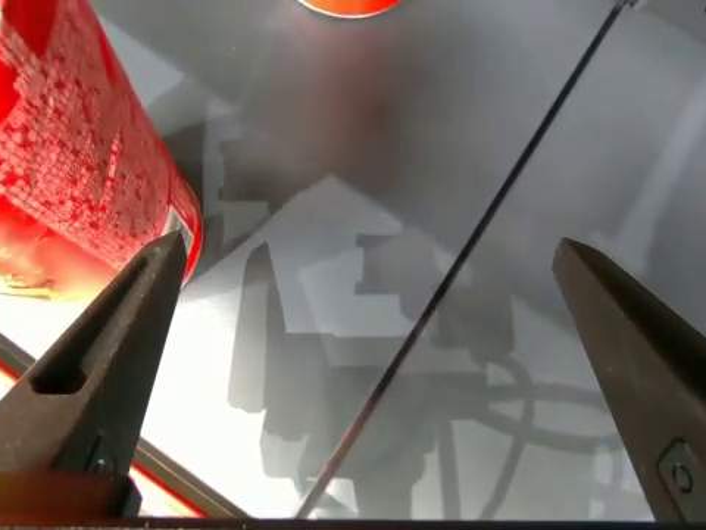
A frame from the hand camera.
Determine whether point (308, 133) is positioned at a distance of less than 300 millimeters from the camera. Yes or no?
yes
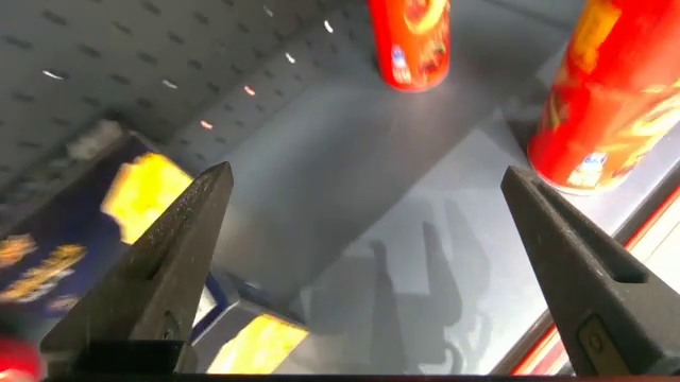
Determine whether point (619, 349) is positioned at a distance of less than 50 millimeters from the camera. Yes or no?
no
